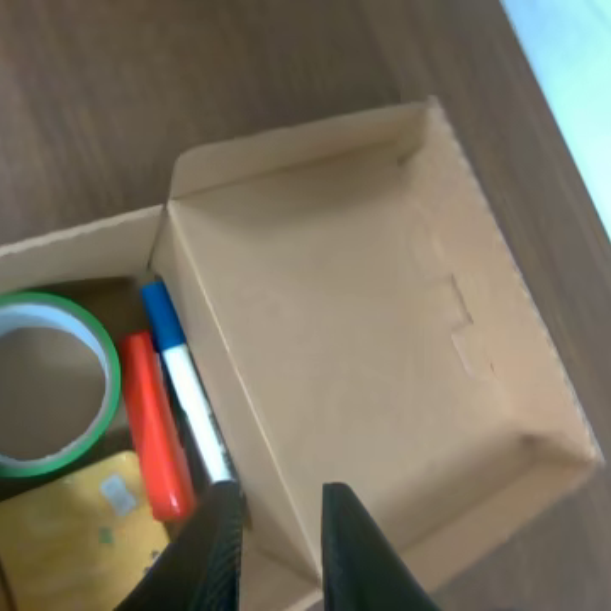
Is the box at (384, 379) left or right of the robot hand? I'd say right.
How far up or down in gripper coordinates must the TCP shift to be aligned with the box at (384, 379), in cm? The up/down move of the end effector in its own frame that lines it up with the box at (384, 379) is 7.6 cm down.
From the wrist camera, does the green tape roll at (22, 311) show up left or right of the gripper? Hmm, left.
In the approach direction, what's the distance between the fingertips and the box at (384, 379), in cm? 16.2 cm more.
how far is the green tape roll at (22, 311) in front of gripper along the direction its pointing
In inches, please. 7.3 in more.
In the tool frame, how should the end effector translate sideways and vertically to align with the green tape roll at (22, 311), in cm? Shift 13.6 cm to the left and 5.0 cm down.
